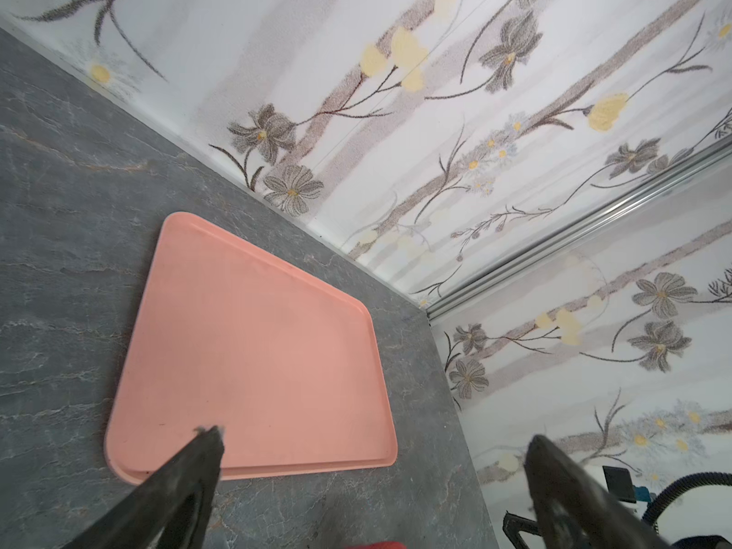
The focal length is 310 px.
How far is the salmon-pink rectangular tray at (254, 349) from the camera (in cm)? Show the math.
Actual span ≈ 26.8 cm
Opposite edges: (240, 239), (252, 477)
Apparent span = √((252 - 240)² + (477 - 239)²) = 238 px
Depth = focal length · actual span / apparent span = 310 · 26.8 / 238 = 34.9 cm
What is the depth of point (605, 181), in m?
0.737
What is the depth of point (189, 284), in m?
0.337
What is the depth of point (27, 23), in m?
0.345
